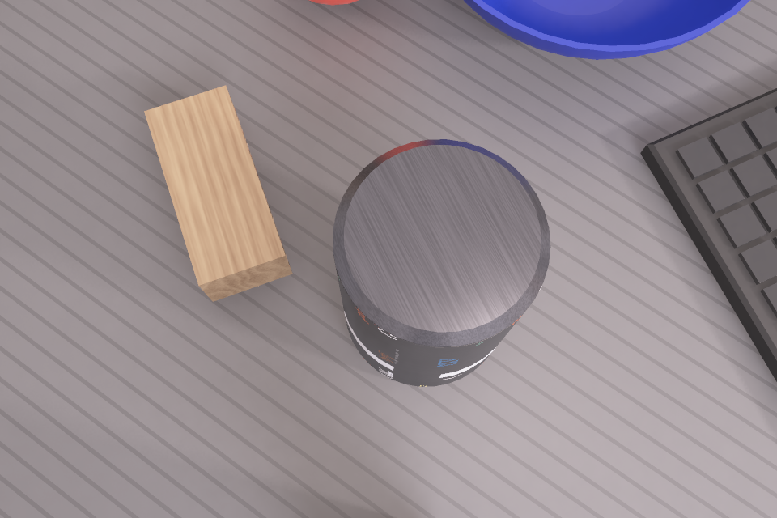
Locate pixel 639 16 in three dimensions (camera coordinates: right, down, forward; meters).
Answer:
(0.131, -0.127, 0.403)

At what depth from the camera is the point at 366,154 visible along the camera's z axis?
38.5 cm

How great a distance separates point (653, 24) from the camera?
39.3 cm

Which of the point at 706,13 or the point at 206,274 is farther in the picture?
the point at 706,13

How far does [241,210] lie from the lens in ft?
1.13

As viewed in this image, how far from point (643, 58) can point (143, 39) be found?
0.26 m

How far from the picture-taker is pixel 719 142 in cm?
37.1

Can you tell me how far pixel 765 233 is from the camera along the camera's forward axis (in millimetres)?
358

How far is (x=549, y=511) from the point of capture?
1.109 ft

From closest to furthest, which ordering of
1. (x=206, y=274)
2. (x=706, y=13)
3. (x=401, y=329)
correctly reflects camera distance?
(x=401, y=329), (x=206, y=274), (x=706, y=13)

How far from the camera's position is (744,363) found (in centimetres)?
35.8

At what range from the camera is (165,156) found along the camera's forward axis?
1.152 feet

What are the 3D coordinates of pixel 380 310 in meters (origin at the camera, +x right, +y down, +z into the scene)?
(-0.002, 0.017, 0.250)

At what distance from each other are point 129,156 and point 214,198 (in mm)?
67

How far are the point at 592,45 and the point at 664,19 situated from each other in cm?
7.6

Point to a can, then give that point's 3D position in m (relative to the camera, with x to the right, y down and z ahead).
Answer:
(437, 258), at (0.016, 0.000, 0.255)

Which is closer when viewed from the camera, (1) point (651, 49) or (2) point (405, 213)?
(2) point (405, 213)

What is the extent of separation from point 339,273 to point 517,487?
147 millimetres
